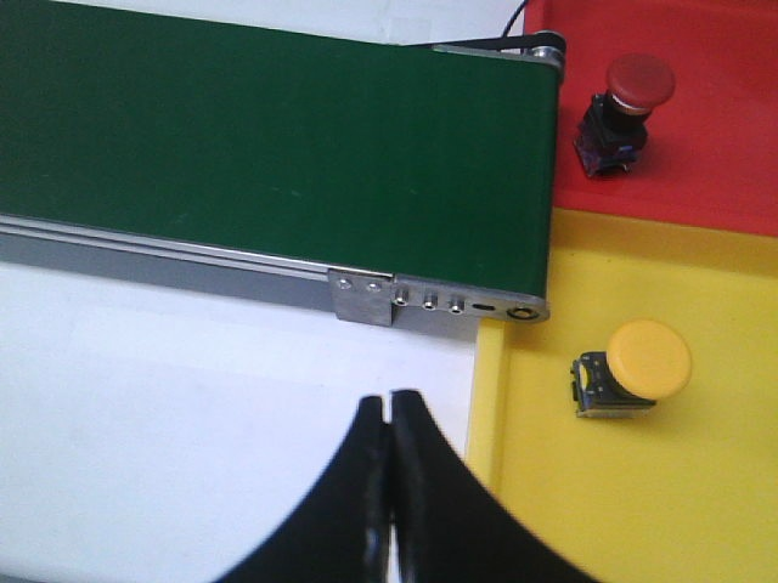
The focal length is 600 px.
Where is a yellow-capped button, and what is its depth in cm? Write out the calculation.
Position in the image: (649, 358)
Endpoints: (607, 359), (691, 359)
Size in the image = 691 - 607 = 84 px
Real size: about 3.7 cm
Depth = focal length * real size / size in the image = 600 * 3.7 / 84 = 26.4 cm
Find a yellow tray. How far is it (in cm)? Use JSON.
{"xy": [665, 494], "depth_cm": 32.4}
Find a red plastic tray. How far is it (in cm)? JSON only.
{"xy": [706, 170], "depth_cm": 40.8}
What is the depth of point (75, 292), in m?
0.37
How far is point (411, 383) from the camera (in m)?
0.35
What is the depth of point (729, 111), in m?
0.43
